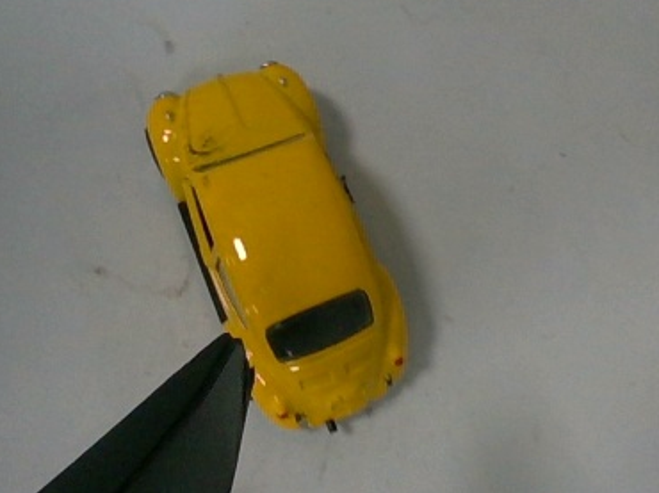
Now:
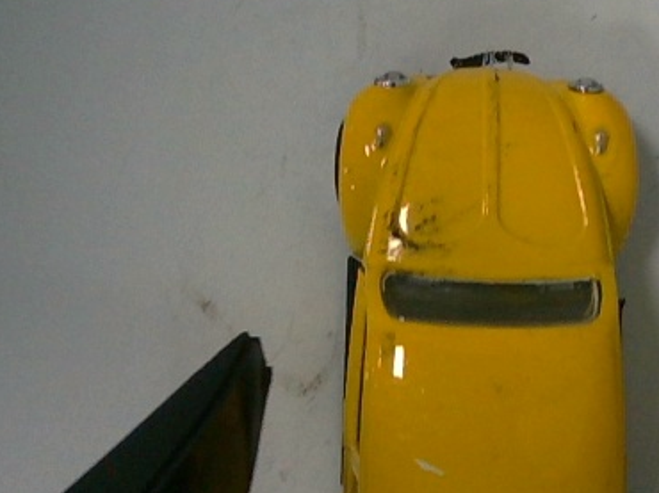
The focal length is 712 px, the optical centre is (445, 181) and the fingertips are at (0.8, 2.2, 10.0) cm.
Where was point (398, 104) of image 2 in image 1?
[172, 102]
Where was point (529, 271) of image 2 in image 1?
[267, 140]
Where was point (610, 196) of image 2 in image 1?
[298, 104]
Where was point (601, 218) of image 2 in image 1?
[296, 113]
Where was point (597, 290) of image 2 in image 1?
[307, 135]
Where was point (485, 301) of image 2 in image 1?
[247, 155]
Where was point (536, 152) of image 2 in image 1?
[252, 90]
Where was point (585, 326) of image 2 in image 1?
[299, 143]
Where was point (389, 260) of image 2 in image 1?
[198, 159]
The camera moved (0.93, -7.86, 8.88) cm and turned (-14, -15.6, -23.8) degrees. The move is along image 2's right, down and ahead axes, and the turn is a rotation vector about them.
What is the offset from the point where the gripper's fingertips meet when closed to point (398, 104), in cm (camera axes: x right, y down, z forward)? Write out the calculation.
In image 1: (172, 102)
Lens distortion: small
Without the rotation = (172, 102) rotated by (14, 15.6, 23.8) degrees = (453, -137)
Disparity in y = -137 - 104 = -241 px
Pixels from centre = -137 - 181 = -318 px
Depth = (focal length · move down - pixels from centre · move ahead) / disparity = (712 · (-7.86) - (-318) · 8.88) / (-241) = (-5596.32 - (-2823.84)) / (-241) = -2772.48 / (-241) = 11.5 cm
Right of the camera = (x - centre x) · depth / focal length = (398 - 445) · 11.5 / 712 = -0.8 cm
Down from the camera = (y - centre y) · depth / focal length = (104 - 181) · 11.5 / 712 = -1.2 cm
From the fingertips = (right, down, depth) - fingertips = (-0.8, -1.2, 11.5) - (0.8, 2.2, 10.0) = (-1.6, -3.4, 1.5) cm
Is that point where the fingertips would close? no
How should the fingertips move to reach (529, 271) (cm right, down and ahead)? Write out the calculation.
In image 1: (267, 140)
Lens distortion: small
Without the rotation = (267, 140) rotated by (14, 15.6, 23.8) degrees = (525, -65)
Disparity in y = -65 - 271 = -336 px
Pixels from centre = -65 - 181 = -246 px
Depth = (focal length · move down - pixels from centre · move ahead) / disparity = (712 · (-7.86) - (-246) · 8.88) / (-336) = (-5596.32 - (-2184.48)) / (-336) = -3411.84 / (-336) = 10.2 cm
Right of the camera = (x - centre x) · depth / focal length = (529 - 445) · 10.2 / 712 = 1.2 cm
Down from the camera = (y - centre y) · depth / focal length = (271 - 181) · 10.2 / 712 = 1.3 cm
From the fingertips = (right, down, depth) - fingertips = (1.2, 1.3, 10.2) - (0.8, 2.2, 10.0) = (0.4, -0.9, 0.2) cm
Is that point where the fingertips would close? maybe
